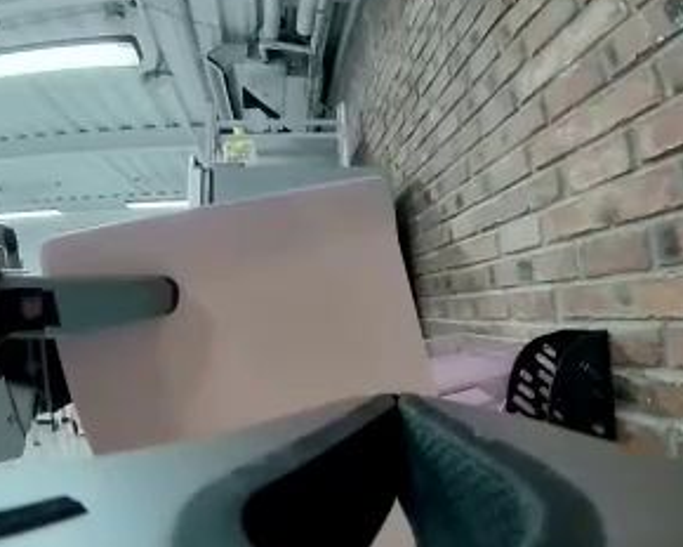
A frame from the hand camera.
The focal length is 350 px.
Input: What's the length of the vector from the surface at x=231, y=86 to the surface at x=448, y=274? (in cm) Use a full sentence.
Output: Taking depth into account, the surface at x=231, y=86 and the surface at x=448, y=274 are 206.7 cm apart.
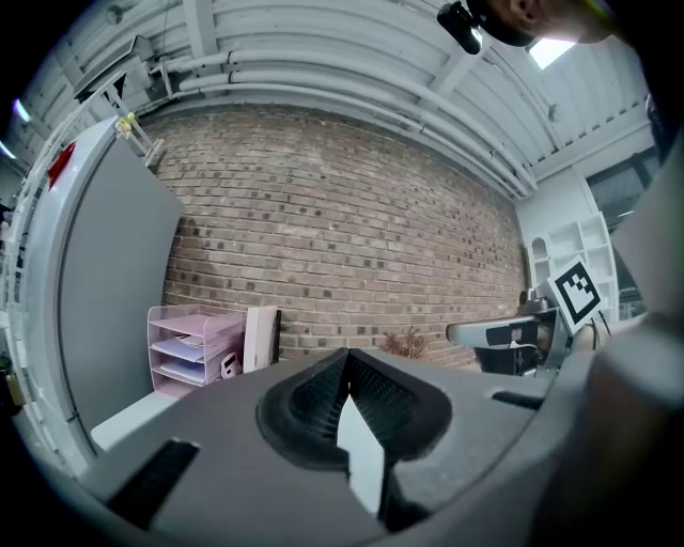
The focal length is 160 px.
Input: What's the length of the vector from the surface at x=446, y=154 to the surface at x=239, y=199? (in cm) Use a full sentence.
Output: Taking depth into account, the surface at x=446, y=154 and the surface at x=239, y=199 are 184.5 cm apart.
